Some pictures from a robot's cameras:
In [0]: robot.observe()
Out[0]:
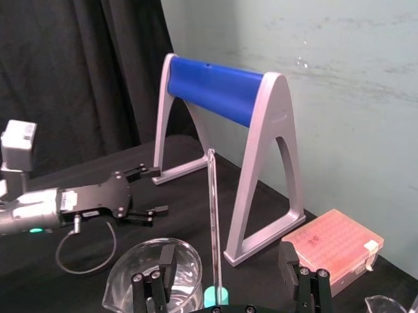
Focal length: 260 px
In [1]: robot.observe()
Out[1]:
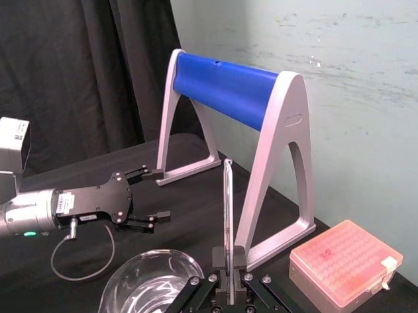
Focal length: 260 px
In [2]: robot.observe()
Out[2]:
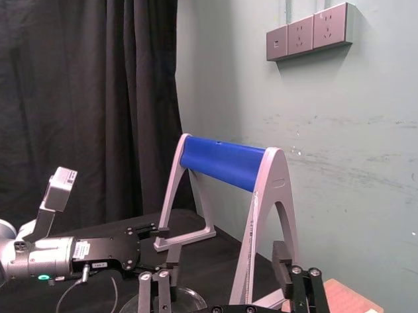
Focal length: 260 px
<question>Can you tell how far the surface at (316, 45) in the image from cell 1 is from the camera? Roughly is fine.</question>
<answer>about 66 cm</answer>
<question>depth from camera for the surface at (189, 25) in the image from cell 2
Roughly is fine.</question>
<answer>about 128 cm</answer>
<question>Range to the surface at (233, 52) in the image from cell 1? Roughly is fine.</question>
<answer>about 95 cm</answer>
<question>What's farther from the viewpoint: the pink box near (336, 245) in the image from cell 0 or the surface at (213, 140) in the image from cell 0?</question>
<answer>the surface at (213, 140) in the image from cell 0</answer>
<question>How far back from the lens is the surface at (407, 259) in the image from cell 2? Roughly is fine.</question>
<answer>about 58 cm</answer>
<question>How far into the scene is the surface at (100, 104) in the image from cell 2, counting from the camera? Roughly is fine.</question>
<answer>about 112 cm</answer>
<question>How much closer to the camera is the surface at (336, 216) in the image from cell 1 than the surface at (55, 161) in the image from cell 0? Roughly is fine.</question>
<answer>41 cm</answer>
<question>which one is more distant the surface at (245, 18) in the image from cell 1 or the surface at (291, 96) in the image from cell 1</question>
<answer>the surface at (245, 18) in the image from cell 1</answer>
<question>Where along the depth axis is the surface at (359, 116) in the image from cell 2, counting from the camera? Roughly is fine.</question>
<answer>about 64 cm</answer>
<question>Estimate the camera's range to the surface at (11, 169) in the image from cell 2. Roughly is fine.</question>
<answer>about 113 cm</answer>
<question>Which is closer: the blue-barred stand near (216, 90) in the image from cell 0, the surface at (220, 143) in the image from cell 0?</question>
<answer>the blue-barred stand near (216, 90) in the image from cell 0</answer>
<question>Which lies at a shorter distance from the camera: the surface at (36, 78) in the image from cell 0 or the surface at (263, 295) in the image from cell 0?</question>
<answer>the surface at (263, 295) in the image from cell 0</answer>
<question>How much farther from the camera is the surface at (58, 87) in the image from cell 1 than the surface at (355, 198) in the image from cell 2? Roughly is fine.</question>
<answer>39 cm</answer>
